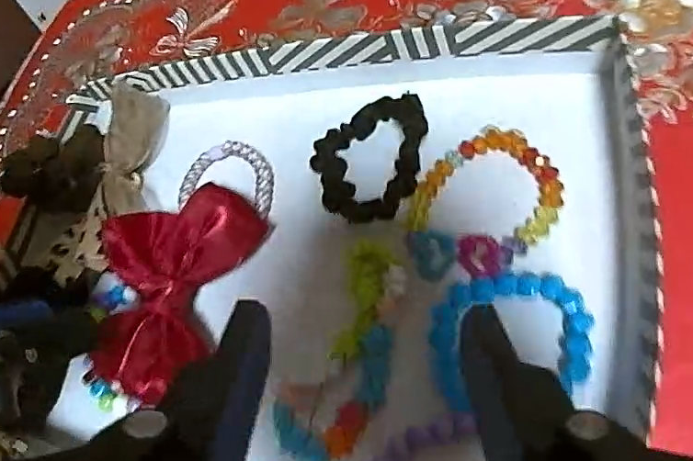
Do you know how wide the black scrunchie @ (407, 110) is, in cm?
5.1 cm
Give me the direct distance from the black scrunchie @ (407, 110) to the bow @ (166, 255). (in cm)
13.3 cm
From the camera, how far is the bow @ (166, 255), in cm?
25.3 cm
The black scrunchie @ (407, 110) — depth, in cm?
26.5 cm
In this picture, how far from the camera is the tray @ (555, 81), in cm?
25.9 cm
